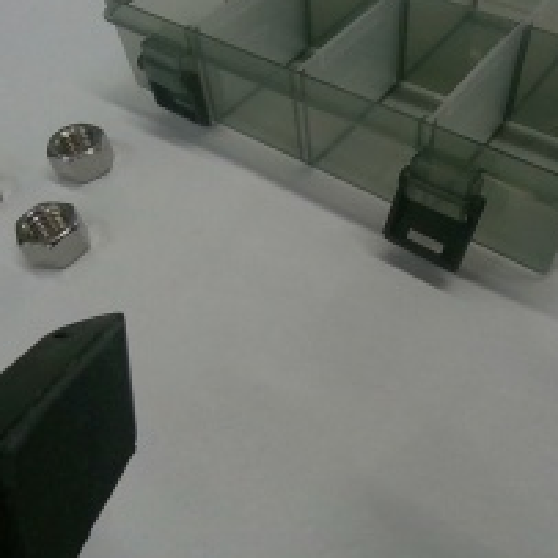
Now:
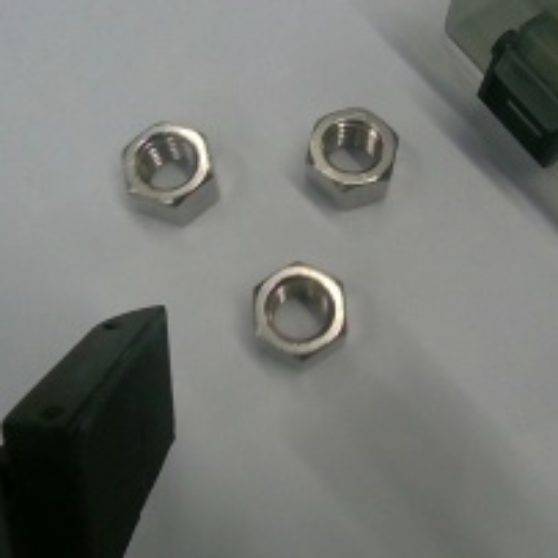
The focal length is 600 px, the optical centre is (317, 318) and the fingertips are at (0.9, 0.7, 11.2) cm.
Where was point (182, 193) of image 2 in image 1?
out of view
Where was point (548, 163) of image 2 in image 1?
[210, 125]
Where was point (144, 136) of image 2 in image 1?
out of view
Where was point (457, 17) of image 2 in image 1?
[133, 69]
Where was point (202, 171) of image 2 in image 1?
out of view
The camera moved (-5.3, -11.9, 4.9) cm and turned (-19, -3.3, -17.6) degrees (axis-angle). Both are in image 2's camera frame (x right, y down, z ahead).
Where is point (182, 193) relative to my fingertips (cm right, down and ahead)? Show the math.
Same point in image 1: out of view, so can't triangulate
Estimated depth ≈ 14.0 cm
Right of the camera = (x - centre x) × depth / focal length = (182 - 317) × 14.0 / 600 = -3.1 cm
Down from the camera = (y - centre y) × depth / focal length = (193 - 318) × 14.0 / 600 = -2.9 cm
From the fingertips = (right, down, depth) - fingertips = (-3.1, -2.9, 14.0) - (0.9, 0.7, 11.2) = (-4.0, -3.6, 2.8) cm
Between the fingers? no
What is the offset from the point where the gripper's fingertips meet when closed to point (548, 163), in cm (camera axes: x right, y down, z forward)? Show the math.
Same point in image 1: (210, 125)
Lens distortion: small
Corrected for the turn = (210, 125) rotated by (19, 3.3, 17.6) degrees = (337, -150)
Shift in y = -150 - 163 = -313 px
Pixels from centre = -150 - 318 = -468 px
Depth = (focal length × move down - pixels from centre × move ahead) / shift = (600 × (-11.9) - (-468) × 4.9) / (-313) = (-7140 - (-2293.2)) / (-313) = -4846.8 / (-313) = 15.5 cm
Right of the camera = (x - centre x) × depth / focal length = (548 - 317) × 15.5 / 600 = 6.0 cm
Down from the camera = (y - centre y) × depth / focal length = (163 - 318) × 15.5 / 600 = -4.0 cm
From the fingertips = (right, down, depth) - fingertips = (6.0, -4.0, 15.5) - (0.9, 0.7, 11.2) = (5.1, -4.7, 4.3) cm
Between the fingers? no
